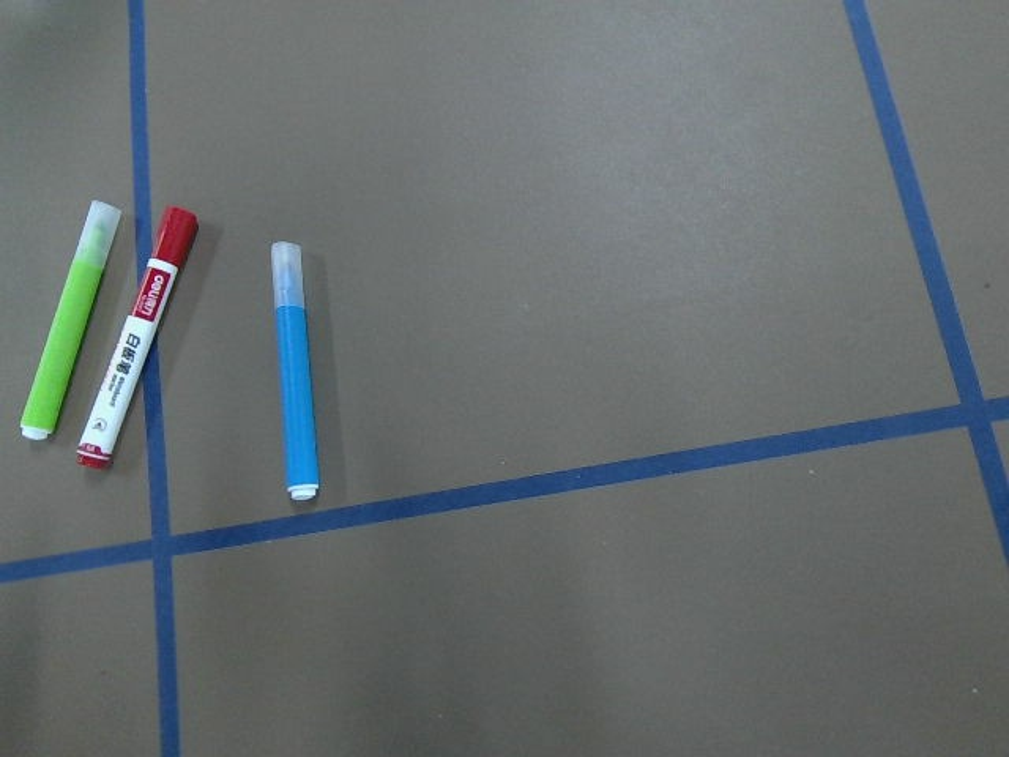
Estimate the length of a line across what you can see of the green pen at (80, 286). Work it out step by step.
True size: about 13.4 cm
Opposite edges: (33, 439), (106, 203)
Apparent size = sqrt((106 - 33)^2 + (439 - 203)^2) = 247 px
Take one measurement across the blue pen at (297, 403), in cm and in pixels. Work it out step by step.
True size: about 13.5 cm
Opposite edges: (286, 241), (304, 499)
Apparent size = sqrt((304 - 286)^2 + (499 - 241)^2) = 259 px
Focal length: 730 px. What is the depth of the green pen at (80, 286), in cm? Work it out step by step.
Depth = focal length * true size / apparent size = 730 * 13.4 / 247 = 39.6 cm
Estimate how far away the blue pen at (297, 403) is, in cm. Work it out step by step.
Depth = focal length * true size / apparent size = 730 * 13.5 / 259 = 38.1 cm
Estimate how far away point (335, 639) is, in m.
0.347
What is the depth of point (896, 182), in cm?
35.3
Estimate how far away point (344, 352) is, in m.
0.377
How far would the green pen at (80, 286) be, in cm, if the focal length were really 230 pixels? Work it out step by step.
Depth = focal length * true size / apparent size = 230 * 13.4 / 247 = 12.5 cm
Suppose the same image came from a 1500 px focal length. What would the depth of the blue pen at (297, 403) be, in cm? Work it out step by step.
Depth = focal length * true size / apparent size = 1500 * 13.5 / 259 = 78.2 cm
